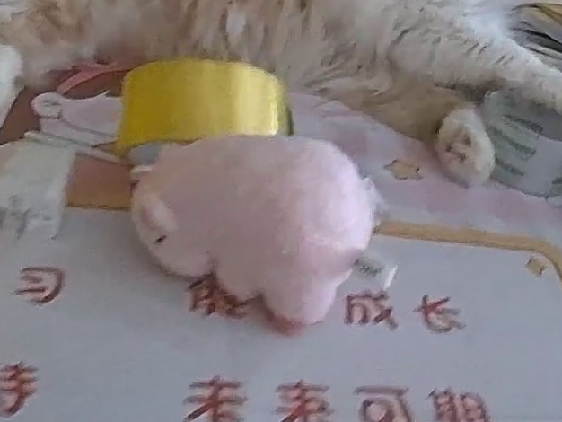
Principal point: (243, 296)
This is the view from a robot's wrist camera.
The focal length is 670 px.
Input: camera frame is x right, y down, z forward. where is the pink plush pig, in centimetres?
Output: (1.7, -2.5, 27.1)
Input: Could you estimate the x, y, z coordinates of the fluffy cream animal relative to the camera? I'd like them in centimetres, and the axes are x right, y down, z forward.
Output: (11.6, -19.3, 46.1)
